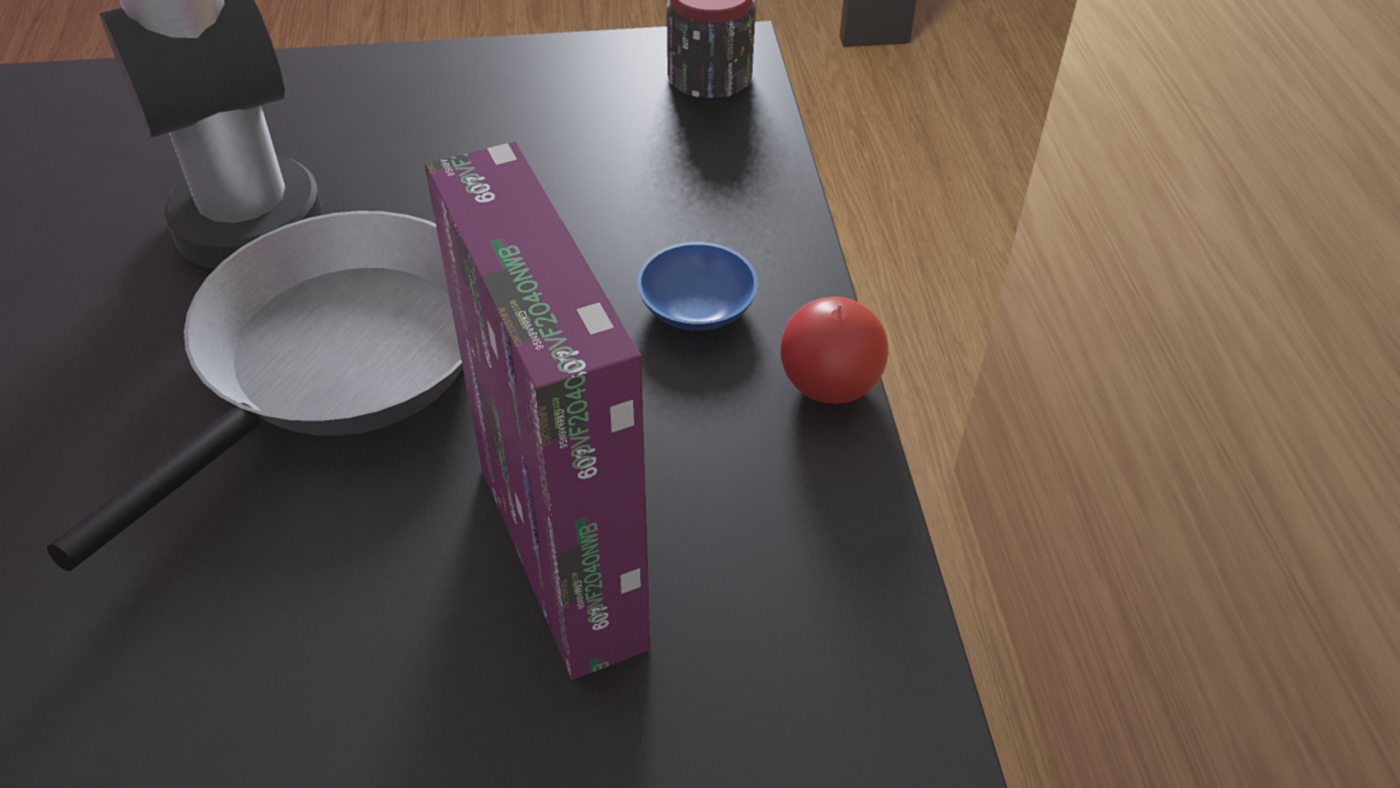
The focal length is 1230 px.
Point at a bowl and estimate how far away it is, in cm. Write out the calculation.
Pixel: (697, 285)
Opposite edges: (638, 286), (757, 286)
Span in the image = 757 - 638 = 119 px
Physical span: about 10.1 cm
Depth = focal length * physical span / span in the image = 1230 * 10.1 / 119 = 104.4 cm
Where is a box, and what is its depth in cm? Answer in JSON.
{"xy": [549, 402], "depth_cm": 61.1}
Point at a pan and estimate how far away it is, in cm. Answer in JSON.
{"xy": [304, 347], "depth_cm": 100.5}
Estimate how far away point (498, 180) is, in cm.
70.8
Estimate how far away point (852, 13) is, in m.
2.82
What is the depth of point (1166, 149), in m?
1.22
